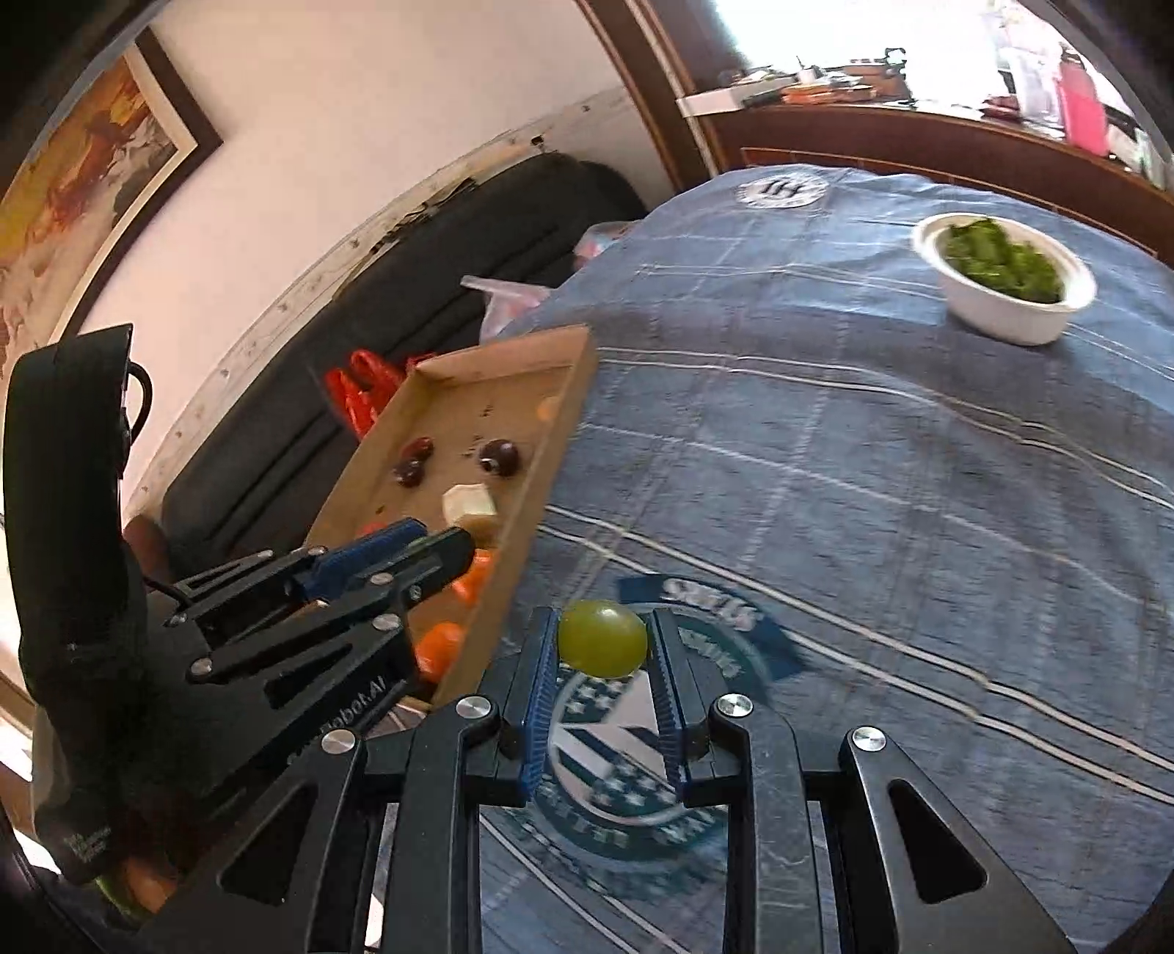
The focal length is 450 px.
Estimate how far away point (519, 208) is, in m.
1.02
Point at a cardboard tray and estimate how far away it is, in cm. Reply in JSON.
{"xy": [467, 398], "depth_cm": 40.6}
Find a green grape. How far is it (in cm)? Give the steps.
Location: (601, 637)
Edges: (602, 601), (602, 678)
Span in pixels = 678 - 601 = 77 px
True span ≈ 2.1 cm
Depth = focal length · true span / span in pixels = 450 · 2.1 / 77 = 12.3 cm
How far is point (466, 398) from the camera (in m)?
0.41
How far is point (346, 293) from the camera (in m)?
1.01
